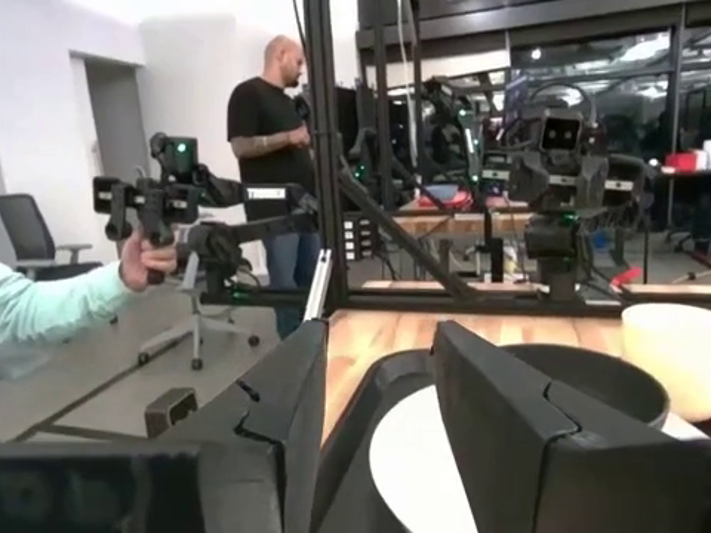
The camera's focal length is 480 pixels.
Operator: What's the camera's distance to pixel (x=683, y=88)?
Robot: About 404.1 centimetres
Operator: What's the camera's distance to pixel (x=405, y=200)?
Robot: About 228.2 centimetres
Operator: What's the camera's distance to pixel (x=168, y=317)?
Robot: About 360.2 centimetres
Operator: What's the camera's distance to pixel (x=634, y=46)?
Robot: About 416.5 centimetres
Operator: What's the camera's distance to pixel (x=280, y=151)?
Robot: About 237.8 centimetres
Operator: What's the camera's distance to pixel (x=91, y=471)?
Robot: About 3.5 centimetres
